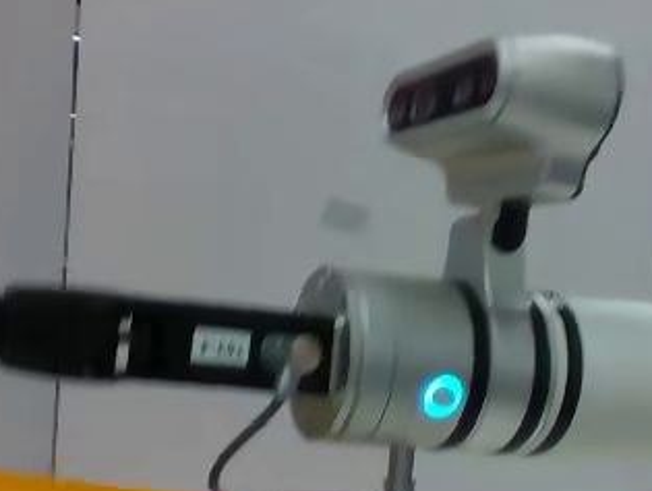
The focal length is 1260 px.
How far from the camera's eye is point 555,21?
81.0cm

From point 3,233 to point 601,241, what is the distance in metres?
0.377

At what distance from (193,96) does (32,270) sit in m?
0.159

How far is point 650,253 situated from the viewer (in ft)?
2.594

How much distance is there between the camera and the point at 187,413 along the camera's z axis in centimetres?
85.2

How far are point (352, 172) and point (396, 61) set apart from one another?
0.254 feet

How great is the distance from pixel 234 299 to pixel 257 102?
0.434 feet

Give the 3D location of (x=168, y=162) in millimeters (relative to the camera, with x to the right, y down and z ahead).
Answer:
(-107, -56, 862)

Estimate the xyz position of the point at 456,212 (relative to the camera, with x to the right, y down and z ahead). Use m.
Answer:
(0.084, -0.021, 0.817)

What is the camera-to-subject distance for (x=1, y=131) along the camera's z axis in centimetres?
79.5

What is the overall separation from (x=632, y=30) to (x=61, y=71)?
0.375m

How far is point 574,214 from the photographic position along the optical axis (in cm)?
80.2

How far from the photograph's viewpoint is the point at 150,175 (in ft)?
2.836

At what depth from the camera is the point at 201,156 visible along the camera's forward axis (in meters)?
0.857

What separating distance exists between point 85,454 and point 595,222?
1.240ft

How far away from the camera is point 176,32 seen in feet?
2.833

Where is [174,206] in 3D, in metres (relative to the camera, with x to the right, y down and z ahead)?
(-0.103, -0.027, 0.860)

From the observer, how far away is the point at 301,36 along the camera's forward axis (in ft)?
2.772
